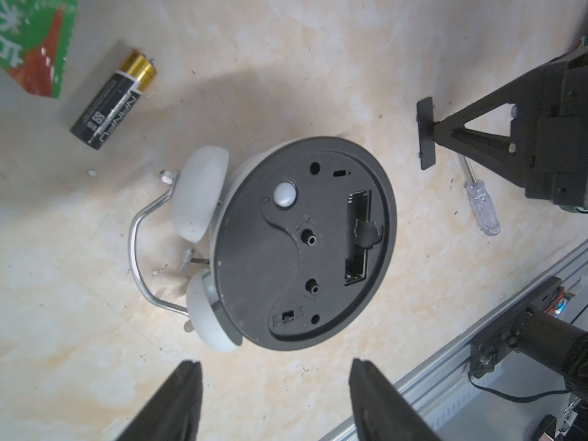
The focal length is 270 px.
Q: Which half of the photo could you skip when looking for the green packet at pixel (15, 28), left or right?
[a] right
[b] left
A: a
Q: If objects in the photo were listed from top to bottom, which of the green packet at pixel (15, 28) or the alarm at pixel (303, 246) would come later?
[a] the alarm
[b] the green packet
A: a
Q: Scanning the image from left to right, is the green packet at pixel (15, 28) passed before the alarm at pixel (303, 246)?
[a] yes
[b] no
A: a
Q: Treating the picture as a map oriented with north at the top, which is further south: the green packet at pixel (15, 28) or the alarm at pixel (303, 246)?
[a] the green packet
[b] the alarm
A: b
